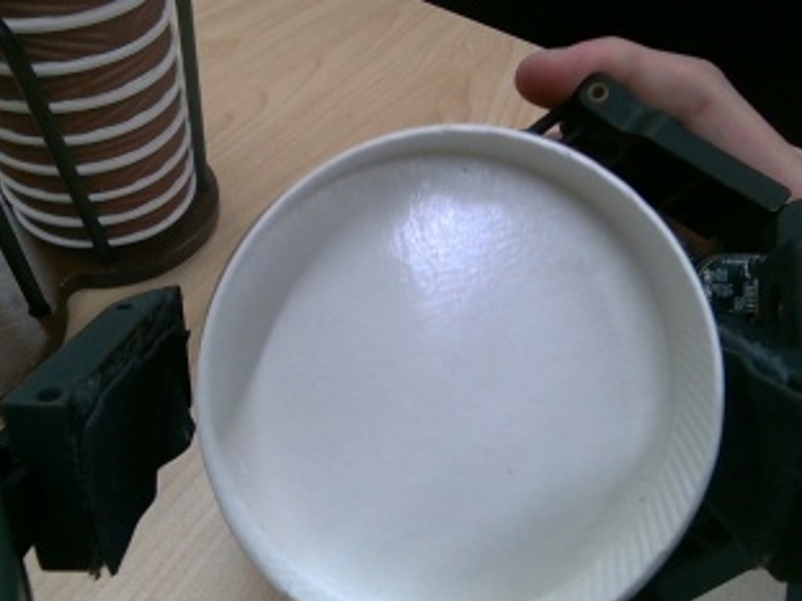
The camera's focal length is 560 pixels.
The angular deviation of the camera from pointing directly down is 41°.
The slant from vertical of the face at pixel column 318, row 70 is 90°.
